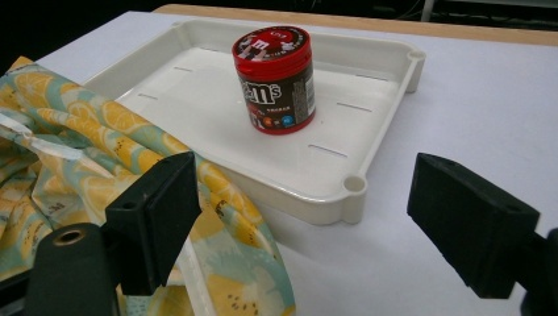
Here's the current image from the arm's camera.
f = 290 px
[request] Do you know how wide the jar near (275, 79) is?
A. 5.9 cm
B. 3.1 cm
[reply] A
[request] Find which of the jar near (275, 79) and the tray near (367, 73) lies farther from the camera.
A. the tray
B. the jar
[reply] A
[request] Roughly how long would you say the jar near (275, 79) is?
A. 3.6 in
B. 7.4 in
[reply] A
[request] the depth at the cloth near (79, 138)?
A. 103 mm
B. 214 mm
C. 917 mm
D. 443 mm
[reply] B
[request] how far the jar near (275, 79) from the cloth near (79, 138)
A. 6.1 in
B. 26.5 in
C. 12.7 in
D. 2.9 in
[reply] A
